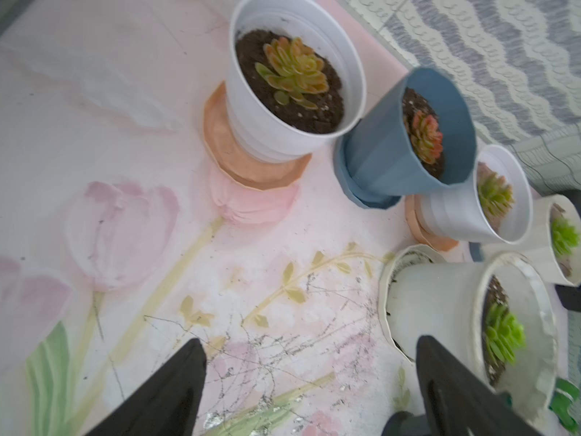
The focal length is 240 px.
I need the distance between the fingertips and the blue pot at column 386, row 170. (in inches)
approximately 9.2 inches
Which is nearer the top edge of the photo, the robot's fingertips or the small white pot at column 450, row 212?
the small white pot at column 450, row 212
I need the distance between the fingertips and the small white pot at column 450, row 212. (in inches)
approximately 12.5 inches
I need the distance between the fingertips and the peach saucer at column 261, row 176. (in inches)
approximately 9.3 inches
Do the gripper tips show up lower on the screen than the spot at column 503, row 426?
no
